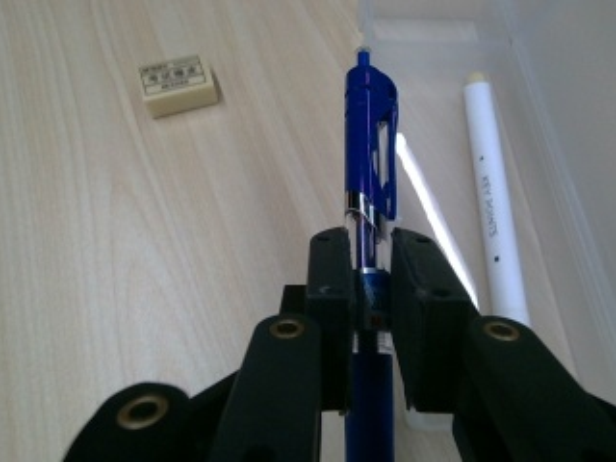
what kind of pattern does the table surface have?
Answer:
it has a light wood grain pattern with streaks running along it.
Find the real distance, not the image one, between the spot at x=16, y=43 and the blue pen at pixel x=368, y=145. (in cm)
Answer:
About 20.8 cm
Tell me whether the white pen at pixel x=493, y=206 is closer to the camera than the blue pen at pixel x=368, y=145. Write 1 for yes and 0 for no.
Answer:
0
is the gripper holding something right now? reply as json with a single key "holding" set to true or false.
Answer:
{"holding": true}
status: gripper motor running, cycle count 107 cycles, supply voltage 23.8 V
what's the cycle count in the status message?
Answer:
107 cycles
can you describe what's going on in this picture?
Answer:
a black gripper is holding a blue pen upright in the view, above a pale wooden surface. a clear plastic container on the right has a white pen-like stick in it, and a small cream-colored block with dark printing sits on the left.
